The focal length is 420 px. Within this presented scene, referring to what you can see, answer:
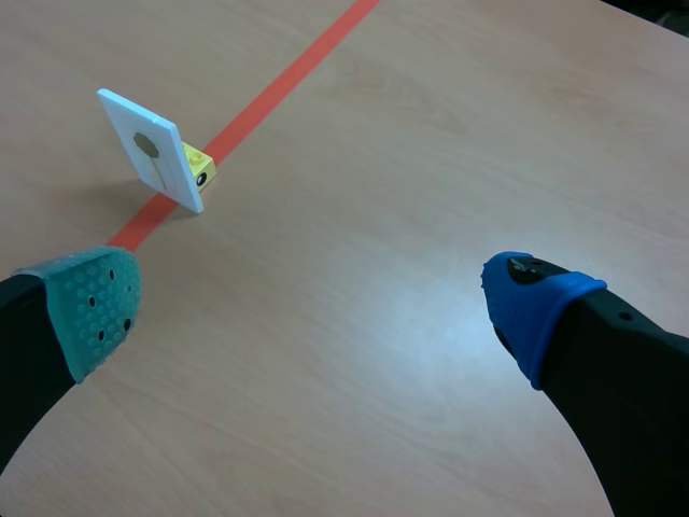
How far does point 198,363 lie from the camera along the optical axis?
0.904ft

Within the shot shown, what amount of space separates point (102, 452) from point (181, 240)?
0.145 meters

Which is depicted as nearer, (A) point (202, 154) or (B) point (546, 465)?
(B) point (546, 465)

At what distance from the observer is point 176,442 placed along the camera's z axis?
0.835 ft

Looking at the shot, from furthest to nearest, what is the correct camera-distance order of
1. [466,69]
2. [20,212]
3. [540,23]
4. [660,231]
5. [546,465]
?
[540,23] → [466,69] → [660,231] → [20,212] → [546,465]

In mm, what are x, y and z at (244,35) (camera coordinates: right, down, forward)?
(-104, -216, 408)

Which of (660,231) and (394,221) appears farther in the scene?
(660,231)

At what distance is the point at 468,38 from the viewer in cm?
44.3

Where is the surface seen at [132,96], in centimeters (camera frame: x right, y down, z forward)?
(-19.0, -13.9, 36.1)

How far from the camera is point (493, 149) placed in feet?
1.251

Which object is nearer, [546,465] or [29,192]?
[546,465]

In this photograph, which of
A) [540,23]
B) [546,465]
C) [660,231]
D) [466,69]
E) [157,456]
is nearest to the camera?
[157,456]

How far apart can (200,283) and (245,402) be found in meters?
0.089

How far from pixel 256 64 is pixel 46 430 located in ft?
1.093

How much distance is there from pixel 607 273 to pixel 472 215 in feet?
0.390

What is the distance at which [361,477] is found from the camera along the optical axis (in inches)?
10.15

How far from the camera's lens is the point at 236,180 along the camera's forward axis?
0.337 m

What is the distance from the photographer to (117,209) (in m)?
0.315

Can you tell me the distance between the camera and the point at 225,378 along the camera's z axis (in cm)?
27.3

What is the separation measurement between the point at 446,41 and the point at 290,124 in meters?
0.200

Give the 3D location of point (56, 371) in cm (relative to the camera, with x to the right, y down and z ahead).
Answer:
(-6.5, 2.5, 9.1)

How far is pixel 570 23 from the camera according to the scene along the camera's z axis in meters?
0.474

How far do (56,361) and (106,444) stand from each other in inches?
7.92
